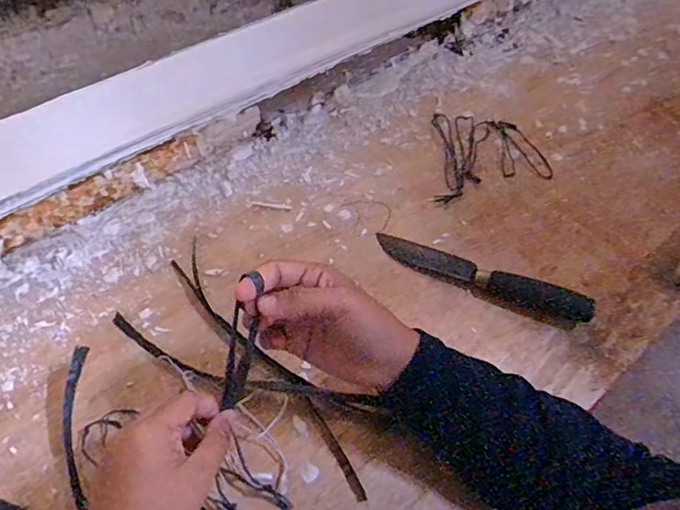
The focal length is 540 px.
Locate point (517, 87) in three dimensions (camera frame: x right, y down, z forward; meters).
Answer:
(0.240, -0.227, 0.725)

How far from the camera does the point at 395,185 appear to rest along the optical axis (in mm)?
605

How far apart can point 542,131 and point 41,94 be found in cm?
182.5

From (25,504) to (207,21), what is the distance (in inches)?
88.77

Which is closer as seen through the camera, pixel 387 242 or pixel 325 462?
pixel 325 462

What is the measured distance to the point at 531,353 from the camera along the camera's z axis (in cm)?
48.6

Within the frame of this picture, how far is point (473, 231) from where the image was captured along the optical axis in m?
0.575

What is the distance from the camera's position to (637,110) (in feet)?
2.317

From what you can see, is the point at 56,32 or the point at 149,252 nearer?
the point at 149,252

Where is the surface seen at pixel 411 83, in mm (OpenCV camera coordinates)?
(96, -230, 717)

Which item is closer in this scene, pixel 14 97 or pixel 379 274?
pixel 379 274

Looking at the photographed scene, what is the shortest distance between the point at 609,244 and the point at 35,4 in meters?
2.199

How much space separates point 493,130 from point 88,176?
464 mm

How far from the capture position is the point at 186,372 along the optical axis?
17.78 inches

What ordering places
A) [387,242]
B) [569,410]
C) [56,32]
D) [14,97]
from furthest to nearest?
[56,32]
[14,97]
[387,242]
[569,410]

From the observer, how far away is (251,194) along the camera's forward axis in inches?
23.09

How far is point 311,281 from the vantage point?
36.3 centimetres

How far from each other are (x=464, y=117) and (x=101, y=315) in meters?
0.482

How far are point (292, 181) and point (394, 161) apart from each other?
0.408 feet

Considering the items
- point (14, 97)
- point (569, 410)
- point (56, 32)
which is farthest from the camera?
point (56, 32)

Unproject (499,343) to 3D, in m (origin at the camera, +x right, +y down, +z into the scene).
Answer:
(0.146, 0.081, 0.488)

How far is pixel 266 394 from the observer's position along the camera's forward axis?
448 mm

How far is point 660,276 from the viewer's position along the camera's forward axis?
1.800ft
